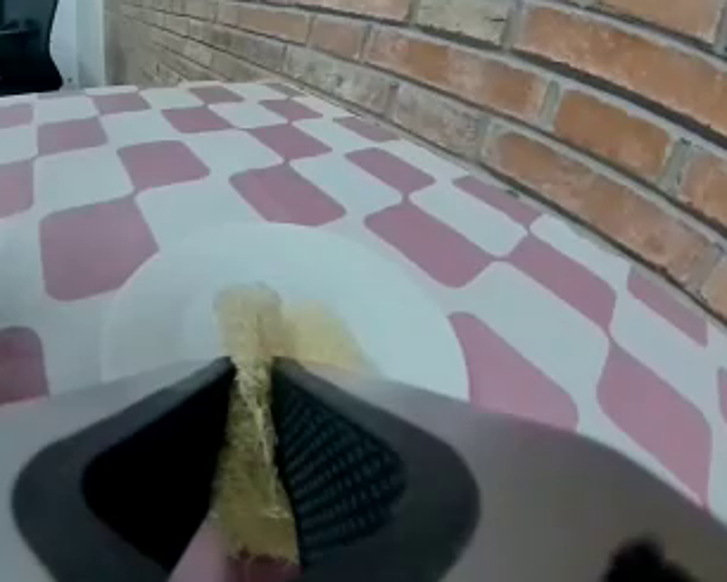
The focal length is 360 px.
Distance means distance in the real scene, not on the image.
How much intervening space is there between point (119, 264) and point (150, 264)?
0.02 m

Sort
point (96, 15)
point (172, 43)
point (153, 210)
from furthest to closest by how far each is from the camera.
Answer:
1. point (96, 15)
2. point (172, 43)
3. point (153, 210)

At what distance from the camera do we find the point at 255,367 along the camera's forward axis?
11.3 centimetres

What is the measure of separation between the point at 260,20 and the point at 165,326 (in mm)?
636

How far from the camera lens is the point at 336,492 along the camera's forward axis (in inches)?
3.51

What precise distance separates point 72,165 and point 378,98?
37.1 centimetres

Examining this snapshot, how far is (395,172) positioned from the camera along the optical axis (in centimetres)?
33.8

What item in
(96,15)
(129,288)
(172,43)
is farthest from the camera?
(96,15)

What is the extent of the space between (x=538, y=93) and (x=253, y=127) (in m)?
0.29

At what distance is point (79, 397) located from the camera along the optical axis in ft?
0.23

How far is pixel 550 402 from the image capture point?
182 millimetres

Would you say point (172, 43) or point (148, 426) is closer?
point (148, 426)

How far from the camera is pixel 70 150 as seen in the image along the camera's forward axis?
8.50 inches

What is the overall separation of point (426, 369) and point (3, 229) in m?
0.24

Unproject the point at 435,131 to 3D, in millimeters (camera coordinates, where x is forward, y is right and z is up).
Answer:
(394, 90, 176)

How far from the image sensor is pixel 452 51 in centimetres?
33.9

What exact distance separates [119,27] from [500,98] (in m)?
1.96

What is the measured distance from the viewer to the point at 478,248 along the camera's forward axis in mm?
271

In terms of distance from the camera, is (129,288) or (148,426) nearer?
(148,426)

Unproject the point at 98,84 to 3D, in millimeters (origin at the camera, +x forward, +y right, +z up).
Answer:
(1717, -1782, 1370)

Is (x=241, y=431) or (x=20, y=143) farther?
(x=20, y=143)

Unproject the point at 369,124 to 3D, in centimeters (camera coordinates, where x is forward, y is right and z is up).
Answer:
(43.5, 1.6, 21.0)

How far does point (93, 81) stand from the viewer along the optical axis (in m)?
1.69
